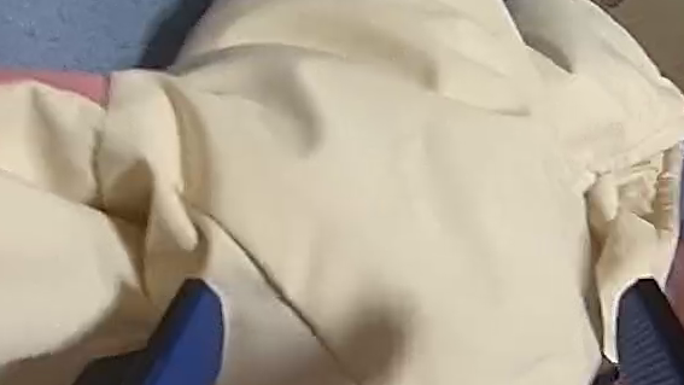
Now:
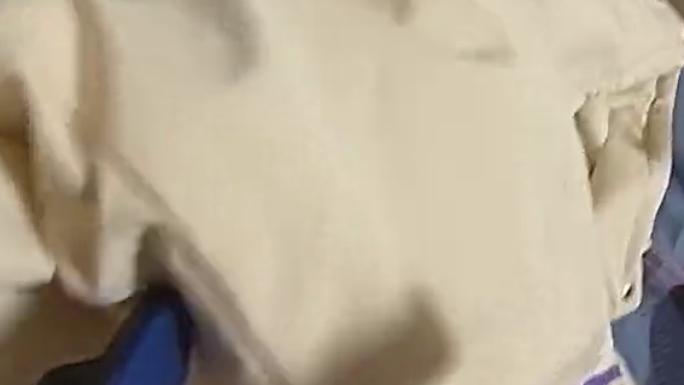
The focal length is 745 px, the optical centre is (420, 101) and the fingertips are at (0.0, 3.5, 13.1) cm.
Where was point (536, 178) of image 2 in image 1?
[554, 240]
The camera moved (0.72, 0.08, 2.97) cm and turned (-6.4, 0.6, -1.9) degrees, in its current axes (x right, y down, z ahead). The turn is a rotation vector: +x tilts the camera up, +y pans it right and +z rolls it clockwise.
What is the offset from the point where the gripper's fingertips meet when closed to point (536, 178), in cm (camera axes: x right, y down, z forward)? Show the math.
Match in image 1: (554, 240)
Lens distortion: too large to triangulate
Depth ≈ 18.6 cm
Right of the camera = (x - centre x) * depth / focal length = (536 - 420) * 18.6 / 745 = 2.9 cm
Down from the camera = (y - centre y) * depth / focal length = (178 - 101) * 18.6 / 745 = 1.9 cm
From the fingertips = (right, down, depth) - fingertips = (2.9, 1.9, 18.6) - (0.0, 3.5, 13.1) = (2.9, -1.6, 5.5) cm
Between the fingers? no
